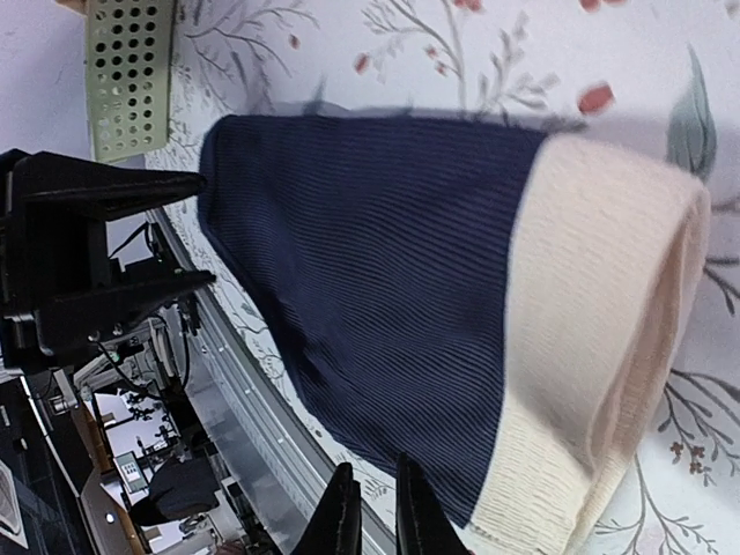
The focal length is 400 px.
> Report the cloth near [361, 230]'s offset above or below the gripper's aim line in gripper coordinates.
up: 43 mm
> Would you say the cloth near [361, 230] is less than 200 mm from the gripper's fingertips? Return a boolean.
true
